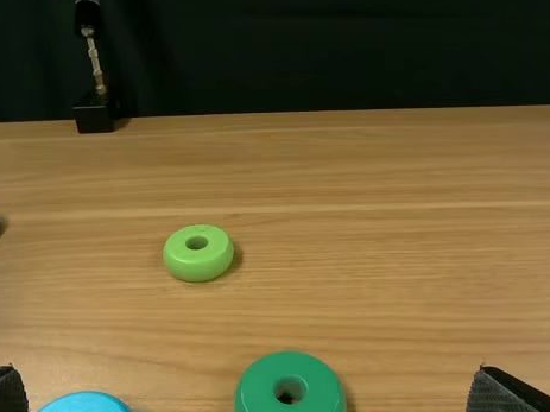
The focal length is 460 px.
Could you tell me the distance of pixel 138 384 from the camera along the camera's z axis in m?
0.26

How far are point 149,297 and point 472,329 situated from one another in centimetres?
21.8

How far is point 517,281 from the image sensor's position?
0.34 metres

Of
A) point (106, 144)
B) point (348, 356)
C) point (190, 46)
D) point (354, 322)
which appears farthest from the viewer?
point (190, 46)

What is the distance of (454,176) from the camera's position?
0.47 meters

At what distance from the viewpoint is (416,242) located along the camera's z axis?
1.231 feet

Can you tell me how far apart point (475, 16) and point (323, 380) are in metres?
0.58

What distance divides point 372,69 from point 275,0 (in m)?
0.17

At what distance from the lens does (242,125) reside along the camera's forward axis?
22.85 inches

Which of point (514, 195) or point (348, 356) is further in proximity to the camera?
point (514, 195)

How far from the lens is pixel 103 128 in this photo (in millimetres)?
572

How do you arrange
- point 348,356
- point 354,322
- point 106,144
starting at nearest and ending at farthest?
point 348,356, point 354,322, point 106,144

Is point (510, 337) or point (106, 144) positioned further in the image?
point (106, 144)

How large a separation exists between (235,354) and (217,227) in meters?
0.11

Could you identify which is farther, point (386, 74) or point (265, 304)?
point (386, 74)

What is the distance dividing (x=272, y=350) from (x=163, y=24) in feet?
1.76

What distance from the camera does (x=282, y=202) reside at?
429 millimetres

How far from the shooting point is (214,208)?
42.3 cm

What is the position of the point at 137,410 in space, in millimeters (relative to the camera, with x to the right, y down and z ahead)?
(-77, 115, 249)

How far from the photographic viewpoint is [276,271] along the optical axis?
34.8 centimetres

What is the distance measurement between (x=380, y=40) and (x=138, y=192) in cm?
41.2

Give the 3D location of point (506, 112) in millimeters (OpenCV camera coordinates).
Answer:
(288, -117, 597)

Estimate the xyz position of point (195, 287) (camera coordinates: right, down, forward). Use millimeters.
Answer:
(-58, 60, 333)
